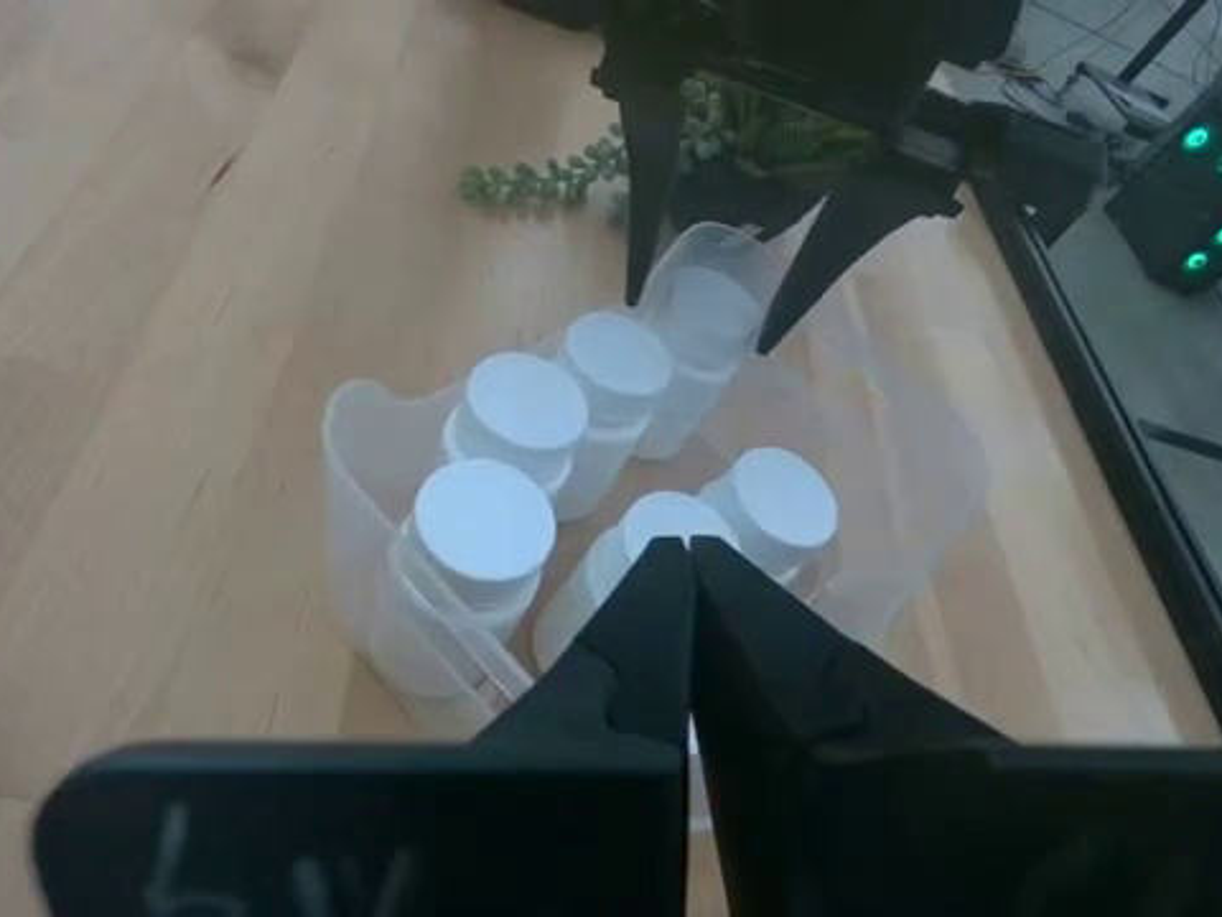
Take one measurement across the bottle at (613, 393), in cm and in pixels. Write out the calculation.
True size ≈ 5.5 cm
Endpoints: (613, 314), (613, 480)
Apparent size = 480 - 314 = 166 px
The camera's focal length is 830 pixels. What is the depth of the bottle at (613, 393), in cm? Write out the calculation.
Distance = focal length · true size / apparent size = 830 · 5.5 / 166 = 27.5 cm
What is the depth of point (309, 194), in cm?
36.1
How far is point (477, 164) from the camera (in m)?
0.420
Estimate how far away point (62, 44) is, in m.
0.360
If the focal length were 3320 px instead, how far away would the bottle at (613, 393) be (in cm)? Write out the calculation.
Distance = focal length · true size / apparent size = 3320 · 5.5 / 166 = 110.0 cm
